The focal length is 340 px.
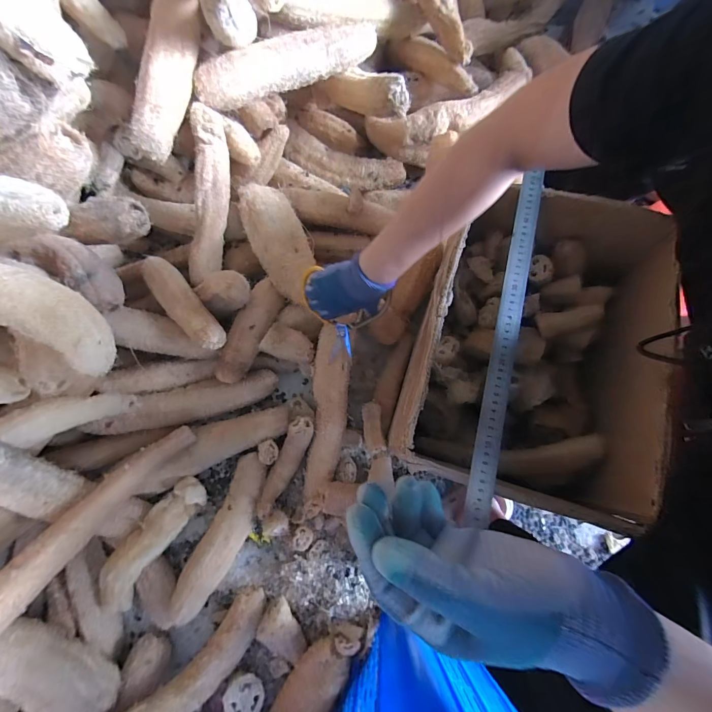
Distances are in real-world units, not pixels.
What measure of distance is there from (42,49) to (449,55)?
2.151 feet

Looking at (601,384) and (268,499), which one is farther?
(268,499)

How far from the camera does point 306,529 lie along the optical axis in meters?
0.611

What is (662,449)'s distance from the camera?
37.8 centimetres

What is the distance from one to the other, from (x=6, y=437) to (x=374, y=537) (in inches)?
23.87

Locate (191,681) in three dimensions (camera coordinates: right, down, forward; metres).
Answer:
(-0.263, 0.520, 0.545)

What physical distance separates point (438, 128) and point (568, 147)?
0.455 metres

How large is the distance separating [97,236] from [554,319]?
733 millimetres

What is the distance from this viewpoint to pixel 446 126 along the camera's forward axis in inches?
26.11

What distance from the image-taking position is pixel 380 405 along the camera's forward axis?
0.677 m

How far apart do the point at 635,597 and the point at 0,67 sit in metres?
0.769

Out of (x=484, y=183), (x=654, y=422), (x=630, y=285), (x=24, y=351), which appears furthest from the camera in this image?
(x=630, y=285)

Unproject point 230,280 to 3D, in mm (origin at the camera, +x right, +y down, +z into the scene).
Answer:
(-208, -125, 567)

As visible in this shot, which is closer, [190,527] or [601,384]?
[601,384]

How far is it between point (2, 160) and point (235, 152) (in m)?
0.333

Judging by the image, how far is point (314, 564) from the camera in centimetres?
61.9

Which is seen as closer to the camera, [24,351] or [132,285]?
[24,351]

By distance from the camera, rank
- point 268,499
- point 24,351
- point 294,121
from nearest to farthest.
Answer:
point 24,351 < point 268,499 < point 294,121

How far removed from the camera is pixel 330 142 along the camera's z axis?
77.9 cm

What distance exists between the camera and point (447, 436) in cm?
54.7

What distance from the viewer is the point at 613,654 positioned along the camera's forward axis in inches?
6.42

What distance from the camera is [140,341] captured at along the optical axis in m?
0.603

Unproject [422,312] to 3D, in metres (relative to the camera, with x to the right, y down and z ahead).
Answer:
(0.138, -0.090, 0.705)
